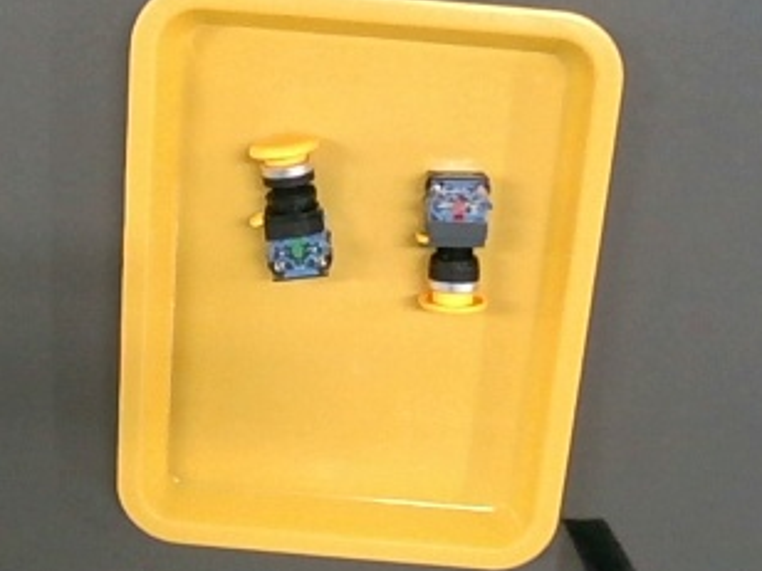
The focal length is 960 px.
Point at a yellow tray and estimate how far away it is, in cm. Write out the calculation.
Pixel: (317, 416)
Endpoints: (124, 256), (590, 295)
Apparent size = √((590 − 124)² + (295 − 256)²) = 468 px
Real size ≈ 26.4 cm
Depth = focal length × real size ÷ apparent size = 960 × 26.4 ÷ 468 = 54.2 cm
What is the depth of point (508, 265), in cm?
56.4
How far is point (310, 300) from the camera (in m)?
0.573
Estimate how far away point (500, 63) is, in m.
0.539
